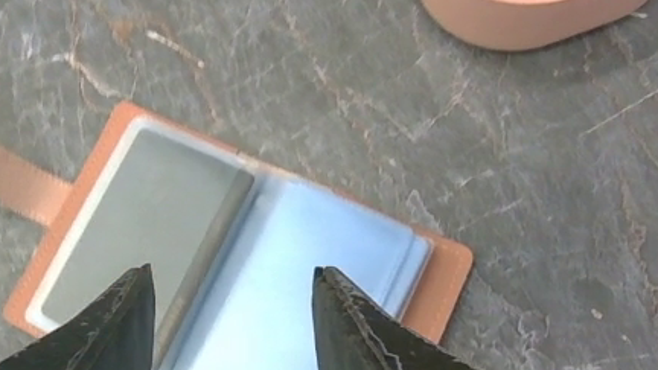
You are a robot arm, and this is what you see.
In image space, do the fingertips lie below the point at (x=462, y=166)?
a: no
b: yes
b

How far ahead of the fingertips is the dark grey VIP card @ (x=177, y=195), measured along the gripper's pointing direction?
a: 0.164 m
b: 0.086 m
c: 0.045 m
b

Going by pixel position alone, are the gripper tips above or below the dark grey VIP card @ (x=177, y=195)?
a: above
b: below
b

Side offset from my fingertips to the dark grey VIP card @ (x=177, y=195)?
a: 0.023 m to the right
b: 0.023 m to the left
b

